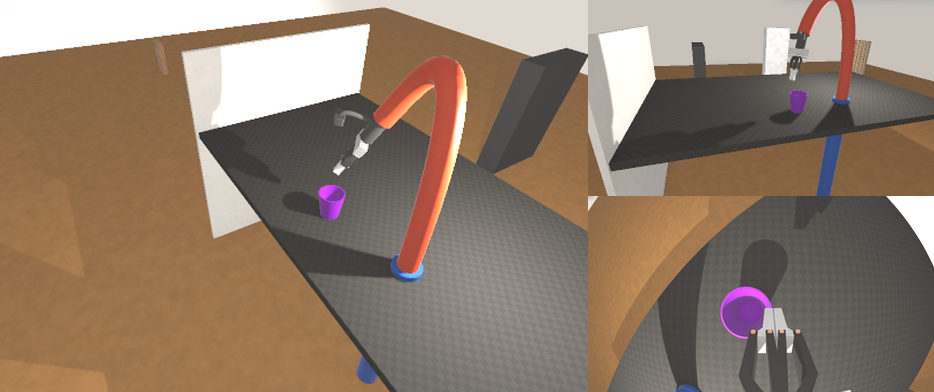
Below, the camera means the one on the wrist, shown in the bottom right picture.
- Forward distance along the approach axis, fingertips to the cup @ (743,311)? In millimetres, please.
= 127
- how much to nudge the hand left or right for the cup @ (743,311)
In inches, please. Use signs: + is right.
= -2.2
